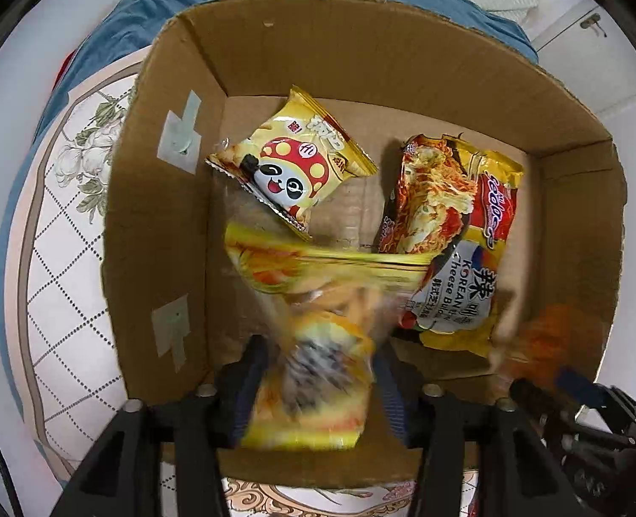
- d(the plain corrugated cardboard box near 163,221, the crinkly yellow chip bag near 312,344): 4 in.
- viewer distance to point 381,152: 7 in.
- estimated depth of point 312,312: 4 in.
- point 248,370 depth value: 3 in.
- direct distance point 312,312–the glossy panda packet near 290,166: 4 in.
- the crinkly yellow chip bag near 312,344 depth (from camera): 4 in.
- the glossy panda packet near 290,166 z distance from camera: 6 in.
